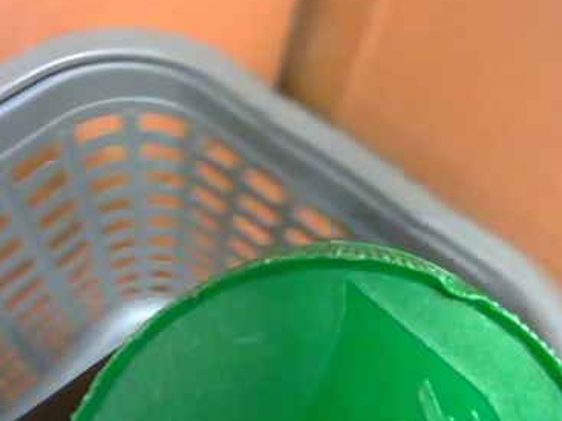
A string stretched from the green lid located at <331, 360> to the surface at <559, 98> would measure 465 mm.
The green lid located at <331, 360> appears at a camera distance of 57 mm.
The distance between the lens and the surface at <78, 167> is 291 mm.
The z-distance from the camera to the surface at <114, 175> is 323 mm.
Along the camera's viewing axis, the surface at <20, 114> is 241 mm out.
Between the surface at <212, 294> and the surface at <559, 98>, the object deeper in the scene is the surface at <559, 98>.
